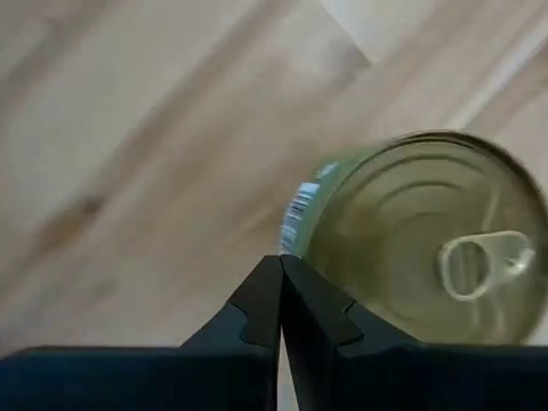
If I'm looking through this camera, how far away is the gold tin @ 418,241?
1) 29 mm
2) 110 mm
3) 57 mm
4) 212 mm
2
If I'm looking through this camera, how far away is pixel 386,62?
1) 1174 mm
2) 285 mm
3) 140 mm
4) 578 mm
3
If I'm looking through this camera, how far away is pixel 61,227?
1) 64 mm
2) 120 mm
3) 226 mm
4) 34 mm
2
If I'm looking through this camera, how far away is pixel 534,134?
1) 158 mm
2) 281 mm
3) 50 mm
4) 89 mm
1
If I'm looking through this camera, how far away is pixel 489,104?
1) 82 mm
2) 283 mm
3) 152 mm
3
